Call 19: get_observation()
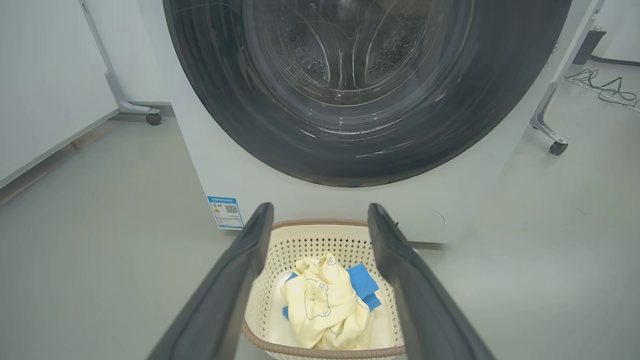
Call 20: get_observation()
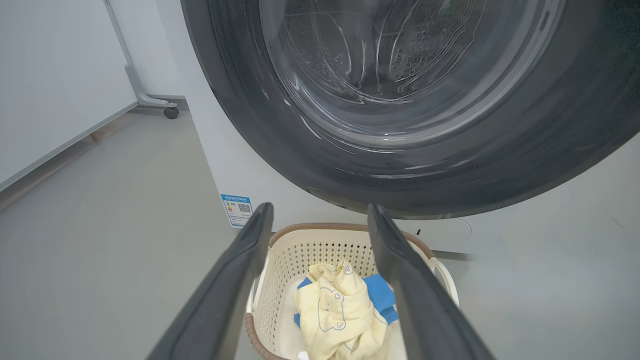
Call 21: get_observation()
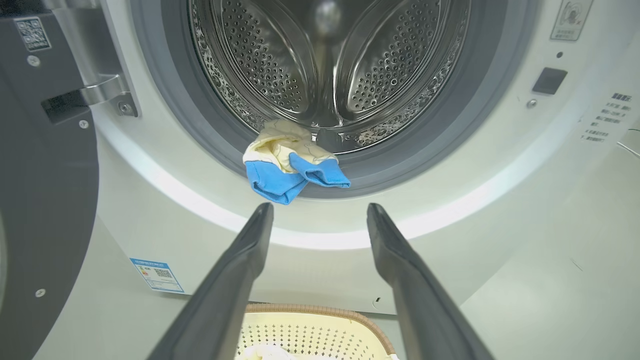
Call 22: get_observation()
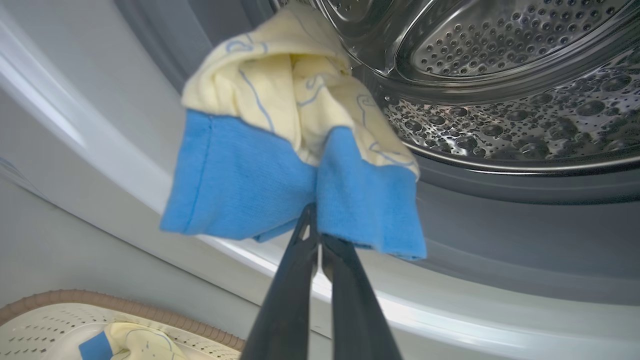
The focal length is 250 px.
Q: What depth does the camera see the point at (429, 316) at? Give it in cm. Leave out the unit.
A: 18.7
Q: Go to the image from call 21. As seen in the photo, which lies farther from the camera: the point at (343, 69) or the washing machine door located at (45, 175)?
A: point at (343, 69)
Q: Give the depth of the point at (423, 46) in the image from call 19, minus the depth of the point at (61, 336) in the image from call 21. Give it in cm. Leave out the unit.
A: -6.6
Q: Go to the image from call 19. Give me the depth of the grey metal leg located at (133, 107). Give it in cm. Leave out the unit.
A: 110.5
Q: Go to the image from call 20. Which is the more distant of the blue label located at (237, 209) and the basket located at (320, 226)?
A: blue label
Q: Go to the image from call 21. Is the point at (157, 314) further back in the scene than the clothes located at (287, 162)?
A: yes
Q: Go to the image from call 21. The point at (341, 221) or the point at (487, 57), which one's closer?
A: point at (487, 57)
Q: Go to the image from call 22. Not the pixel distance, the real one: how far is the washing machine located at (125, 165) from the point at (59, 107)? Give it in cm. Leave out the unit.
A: 4.2
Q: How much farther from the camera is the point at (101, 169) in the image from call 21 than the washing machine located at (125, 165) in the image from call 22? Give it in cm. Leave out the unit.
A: 13.0
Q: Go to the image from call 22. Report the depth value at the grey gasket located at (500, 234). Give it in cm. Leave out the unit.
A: 13.0
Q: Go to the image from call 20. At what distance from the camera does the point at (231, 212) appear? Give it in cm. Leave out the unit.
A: 56.0
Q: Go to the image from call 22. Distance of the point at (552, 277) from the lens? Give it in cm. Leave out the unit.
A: 11.9
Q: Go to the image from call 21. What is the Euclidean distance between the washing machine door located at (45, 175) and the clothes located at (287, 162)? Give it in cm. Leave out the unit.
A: 19.8
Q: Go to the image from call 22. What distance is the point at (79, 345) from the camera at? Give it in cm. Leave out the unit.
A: 22.4
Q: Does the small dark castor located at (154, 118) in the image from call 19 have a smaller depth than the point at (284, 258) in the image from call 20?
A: no
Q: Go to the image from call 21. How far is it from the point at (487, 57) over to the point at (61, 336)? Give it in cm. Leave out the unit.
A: 74.5
